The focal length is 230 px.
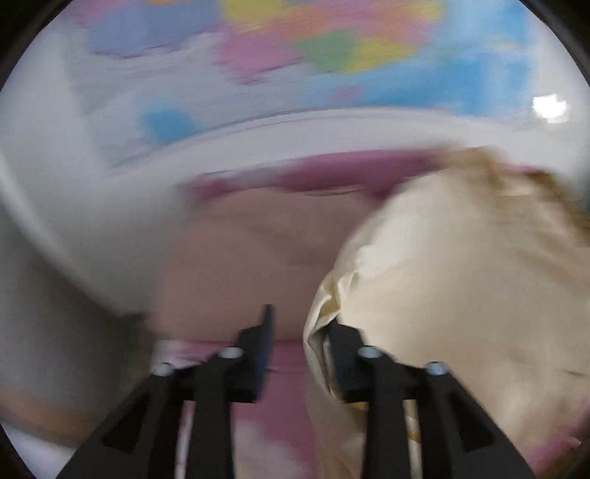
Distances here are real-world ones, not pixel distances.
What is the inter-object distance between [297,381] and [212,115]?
1.128ft

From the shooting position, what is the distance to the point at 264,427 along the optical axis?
161 millimetres

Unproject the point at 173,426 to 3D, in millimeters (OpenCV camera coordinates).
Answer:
(-39, 56, 48)

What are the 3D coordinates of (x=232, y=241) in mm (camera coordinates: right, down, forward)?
(-71, -12, 244)

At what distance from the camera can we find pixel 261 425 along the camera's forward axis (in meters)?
0.163

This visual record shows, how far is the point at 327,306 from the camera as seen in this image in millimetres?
96

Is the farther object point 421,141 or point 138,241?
point 138,241

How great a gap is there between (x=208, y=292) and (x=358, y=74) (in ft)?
1.060

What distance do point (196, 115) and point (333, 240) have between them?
0.855 feet

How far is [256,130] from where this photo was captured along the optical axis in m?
0.287

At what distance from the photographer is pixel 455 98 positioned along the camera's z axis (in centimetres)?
21.6

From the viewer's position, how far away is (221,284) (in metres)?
0.225

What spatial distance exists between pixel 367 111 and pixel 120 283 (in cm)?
84.3

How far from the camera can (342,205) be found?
0.804ft

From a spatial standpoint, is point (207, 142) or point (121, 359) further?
point (121, 359)

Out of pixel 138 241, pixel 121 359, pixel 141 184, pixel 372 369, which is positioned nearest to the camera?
pixel 372 369

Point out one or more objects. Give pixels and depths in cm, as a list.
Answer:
- cream garment (460, 265): 15.4 cm

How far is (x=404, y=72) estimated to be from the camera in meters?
0.204
